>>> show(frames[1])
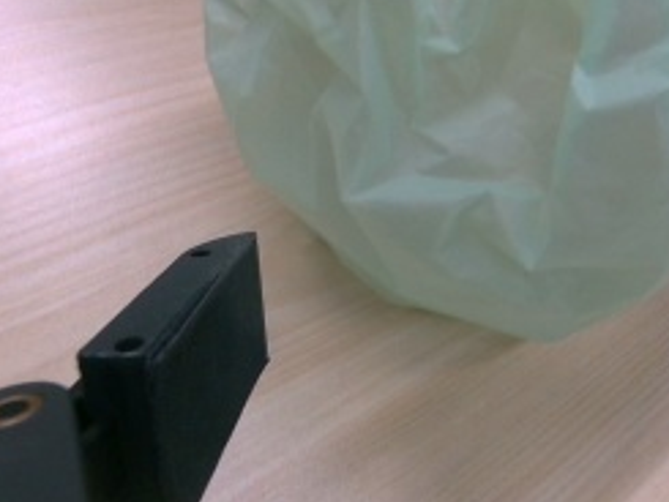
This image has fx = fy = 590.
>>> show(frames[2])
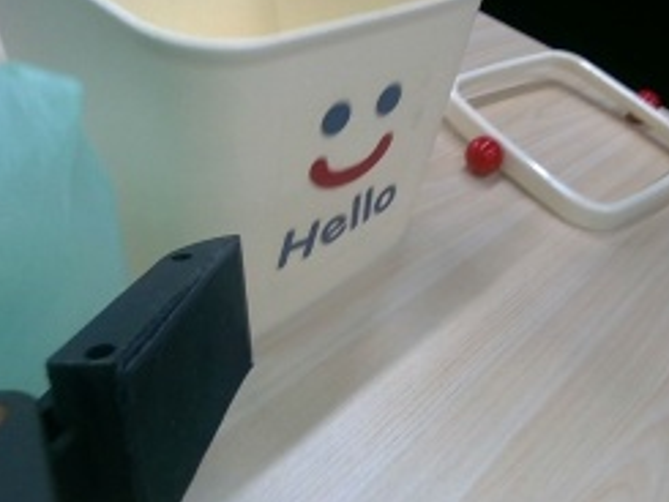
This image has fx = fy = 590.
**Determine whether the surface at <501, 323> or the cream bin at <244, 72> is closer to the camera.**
The cream bin at <244, 72>

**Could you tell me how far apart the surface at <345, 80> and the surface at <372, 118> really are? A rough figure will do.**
Approximately 0.03 metres

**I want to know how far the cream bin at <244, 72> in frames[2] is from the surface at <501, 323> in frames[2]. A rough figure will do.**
Approximately 0.19 metres

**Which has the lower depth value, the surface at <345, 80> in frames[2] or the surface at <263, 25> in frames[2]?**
The surface at <345, 80> in frames[2]

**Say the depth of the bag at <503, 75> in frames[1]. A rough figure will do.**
Approximately 0.12 metres

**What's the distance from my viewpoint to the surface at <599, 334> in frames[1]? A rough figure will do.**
Approximately 0.20 metres

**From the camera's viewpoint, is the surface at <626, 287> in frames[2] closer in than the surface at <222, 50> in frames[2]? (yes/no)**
No

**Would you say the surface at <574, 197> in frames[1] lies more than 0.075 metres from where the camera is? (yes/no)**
Yes

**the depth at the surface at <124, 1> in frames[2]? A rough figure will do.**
Approximately 0.29 metres

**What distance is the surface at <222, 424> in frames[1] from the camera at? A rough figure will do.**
Approximately 0.09 metres

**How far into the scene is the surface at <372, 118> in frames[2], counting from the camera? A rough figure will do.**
Approximately 0.23 metres

